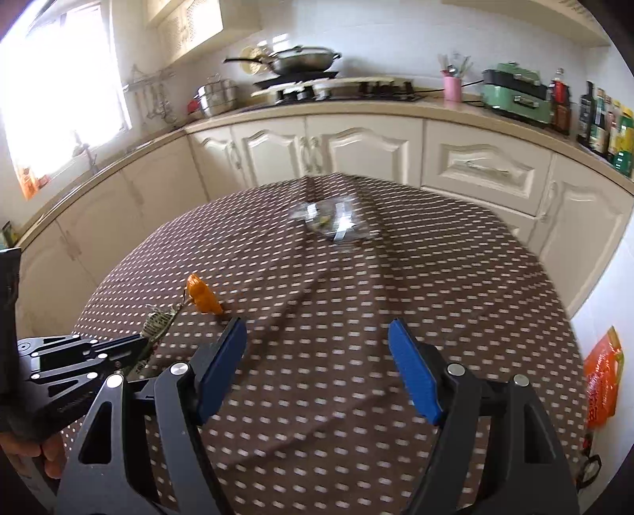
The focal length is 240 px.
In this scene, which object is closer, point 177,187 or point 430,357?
point 430,357

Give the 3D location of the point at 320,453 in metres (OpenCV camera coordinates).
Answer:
(0.003, 0.112, 0.108)

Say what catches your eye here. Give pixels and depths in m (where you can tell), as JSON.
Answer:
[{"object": "wrapper", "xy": [157, 323], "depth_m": 0.166}, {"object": "wok", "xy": [301, 60], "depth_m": 0.801}, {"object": "green appliance", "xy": [517, 93]}, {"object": "orange bag", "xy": [602, 380]}]

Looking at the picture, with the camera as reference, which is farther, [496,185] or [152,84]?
[152,84]

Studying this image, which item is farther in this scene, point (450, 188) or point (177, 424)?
point (450, 188)

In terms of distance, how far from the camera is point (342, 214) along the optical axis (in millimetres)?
235

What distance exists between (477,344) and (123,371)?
0.919 ft

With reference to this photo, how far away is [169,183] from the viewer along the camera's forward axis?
3.753 ft

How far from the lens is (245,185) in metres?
1.152

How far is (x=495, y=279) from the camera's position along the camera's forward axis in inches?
7.11

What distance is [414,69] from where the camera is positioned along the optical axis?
838 mm

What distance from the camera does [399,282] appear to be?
198mm

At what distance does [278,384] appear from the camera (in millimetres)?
147

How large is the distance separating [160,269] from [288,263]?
17.1 centimetres

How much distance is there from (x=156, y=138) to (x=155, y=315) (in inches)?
73.45

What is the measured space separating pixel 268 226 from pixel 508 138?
26.42 inches

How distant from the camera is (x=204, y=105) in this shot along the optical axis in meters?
1.266

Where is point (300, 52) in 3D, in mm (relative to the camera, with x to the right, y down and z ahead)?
(-70, -917, 798)
